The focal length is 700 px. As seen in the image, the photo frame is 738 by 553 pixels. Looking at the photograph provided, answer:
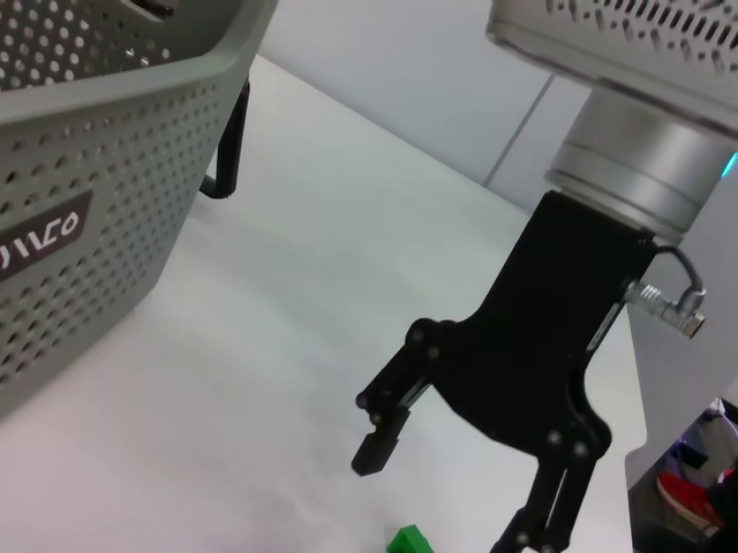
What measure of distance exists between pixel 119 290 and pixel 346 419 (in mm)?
139

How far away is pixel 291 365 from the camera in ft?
1.32

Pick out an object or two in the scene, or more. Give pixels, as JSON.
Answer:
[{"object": "green block", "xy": [405, 539]}]

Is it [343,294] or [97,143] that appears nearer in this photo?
[97,143]

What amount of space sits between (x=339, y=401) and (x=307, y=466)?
0.06m

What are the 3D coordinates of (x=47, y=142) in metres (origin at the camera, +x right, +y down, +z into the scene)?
(-0.088, -0.039, 0.200)

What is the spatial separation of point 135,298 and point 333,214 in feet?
0.87

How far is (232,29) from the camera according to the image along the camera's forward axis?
0.28 meters

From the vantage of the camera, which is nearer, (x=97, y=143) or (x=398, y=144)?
(x=97, y=143)

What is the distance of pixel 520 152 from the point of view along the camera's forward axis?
0.86 m

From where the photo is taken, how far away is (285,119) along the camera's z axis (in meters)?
0.74

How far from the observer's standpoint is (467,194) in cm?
82.2

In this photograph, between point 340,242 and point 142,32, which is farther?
point 340,242

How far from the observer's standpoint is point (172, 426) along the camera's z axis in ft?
1.06

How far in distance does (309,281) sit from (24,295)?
0.26 m

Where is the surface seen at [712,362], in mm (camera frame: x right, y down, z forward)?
(431, 100, 872)

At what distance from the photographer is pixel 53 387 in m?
0.31

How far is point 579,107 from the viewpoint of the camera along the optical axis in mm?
819
